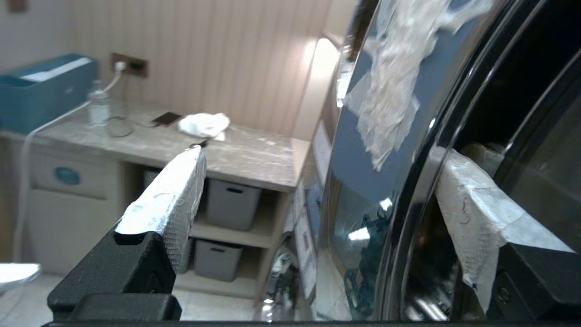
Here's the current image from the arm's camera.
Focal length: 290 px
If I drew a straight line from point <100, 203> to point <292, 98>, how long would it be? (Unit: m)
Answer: around 1.045 m
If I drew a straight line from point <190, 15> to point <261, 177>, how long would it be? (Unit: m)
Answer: around 0.820 m
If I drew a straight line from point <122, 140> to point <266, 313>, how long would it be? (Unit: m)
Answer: around 0.942 m
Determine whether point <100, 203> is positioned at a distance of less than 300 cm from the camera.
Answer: yes
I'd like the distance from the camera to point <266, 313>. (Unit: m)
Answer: around 1.250 m
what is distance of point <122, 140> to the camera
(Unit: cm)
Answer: around 122.4 cm
